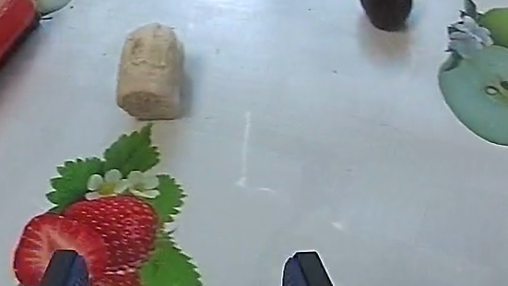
> Based on the image, is the cork block near (x=151, y=73) less than 3 inches across? Return a boolean.
True
> left or right: which way must the cork block near (x=151, y=73) shift to be centred horizontally in the frame?
Right
